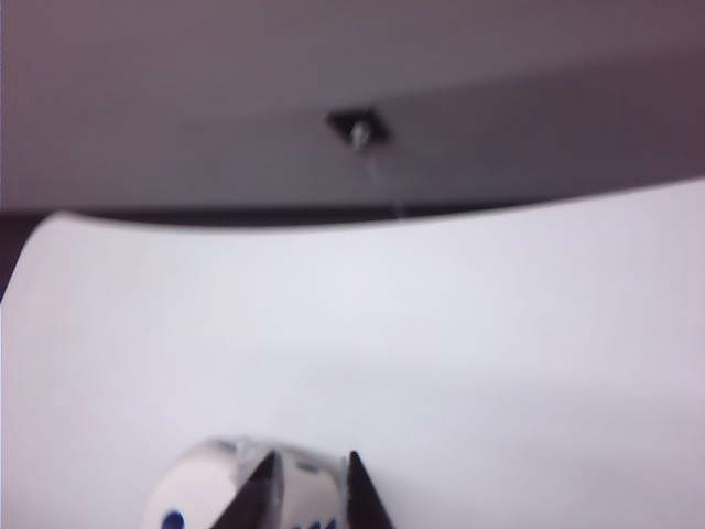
wrist camera vertical offset from the gripper axis to the dice near x=209, y=485
Answer:
6.1 in down.
how far ahead along the gripper direction is the dice near x=209, y=485
Answer:
3.9 in.
In image terms, is the dice near x=209, y=485 left of the end effector?
Answer:
Yes.
